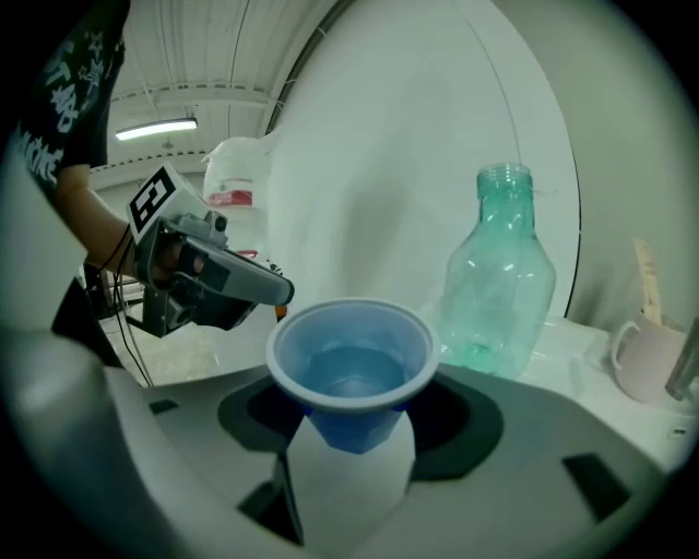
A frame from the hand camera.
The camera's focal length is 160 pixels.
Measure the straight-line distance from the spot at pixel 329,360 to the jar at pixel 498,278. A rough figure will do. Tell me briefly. roughly 17 centimetres
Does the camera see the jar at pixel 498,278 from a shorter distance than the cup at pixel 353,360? No
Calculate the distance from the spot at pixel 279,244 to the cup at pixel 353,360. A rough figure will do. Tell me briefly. Roughly 173 centimetres in a straight line.
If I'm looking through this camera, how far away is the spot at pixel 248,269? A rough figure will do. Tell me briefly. Roughly 12 centimetres.
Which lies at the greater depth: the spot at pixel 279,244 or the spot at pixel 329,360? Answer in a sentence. The spot at pixel 279,244 is further.
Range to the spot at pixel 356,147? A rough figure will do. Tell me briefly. 48 centimetres.
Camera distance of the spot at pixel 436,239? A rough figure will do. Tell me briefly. Roughly 33 centimetres from the viewpoint.
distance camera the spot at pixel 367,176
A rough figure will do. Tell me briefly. 47 centimetres, roughly.
